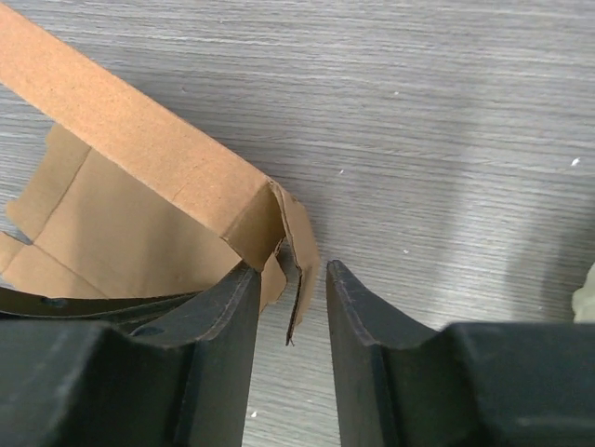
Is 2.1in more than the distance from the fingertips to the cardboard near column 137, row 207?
No.
